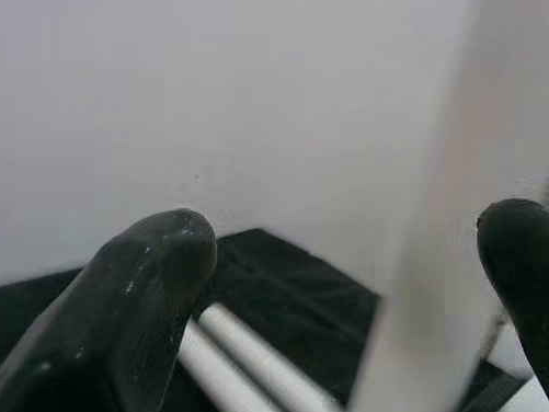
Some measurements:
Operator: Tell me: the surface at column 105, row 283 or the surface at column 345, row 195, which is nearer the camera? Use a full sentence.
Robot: Of the surface at column 105, row 283 and the surface at column 345, row 195, the one in front from the camera's view is the surface at column 105, row 283.
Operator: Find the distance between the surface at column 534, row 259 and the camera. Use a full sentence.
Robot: The surface at column 534, row 259 lies at roughly 7.8 cm from the camera.
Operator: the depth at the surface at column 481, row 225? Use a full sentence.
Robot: The distance from the camera to the surface at column 481, row 225 comes out to 9.5 cm.
